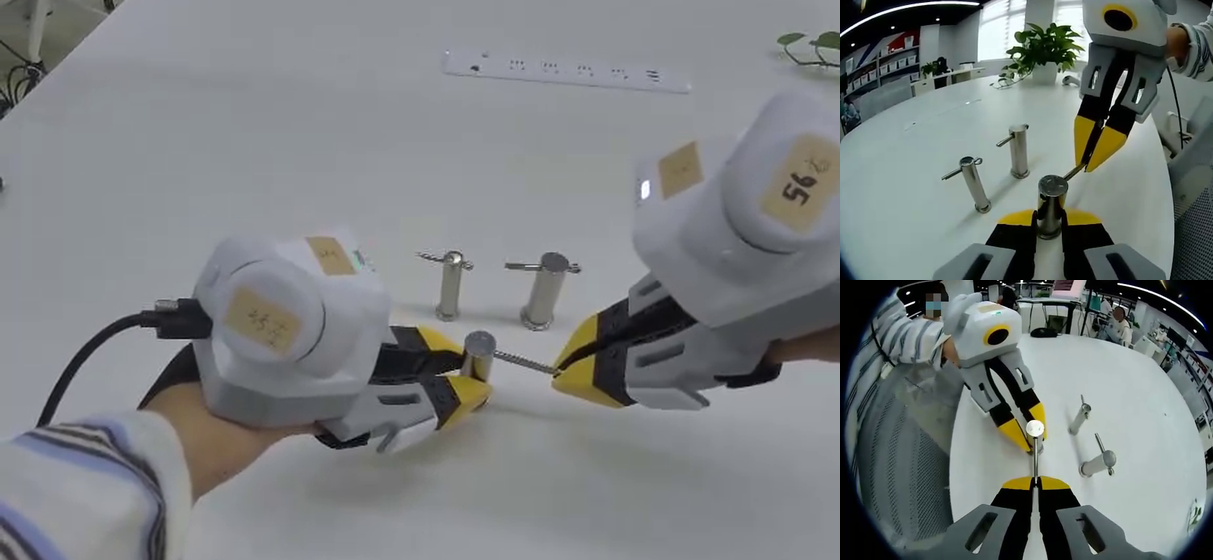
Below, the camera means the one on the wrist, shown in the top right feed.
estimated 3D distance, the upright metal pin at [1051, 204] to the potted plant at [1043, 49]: 73 centimeters
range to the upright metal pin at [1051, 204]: 9 centimeters
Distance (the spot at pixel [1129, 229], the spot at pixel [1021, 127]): 16 centimeters
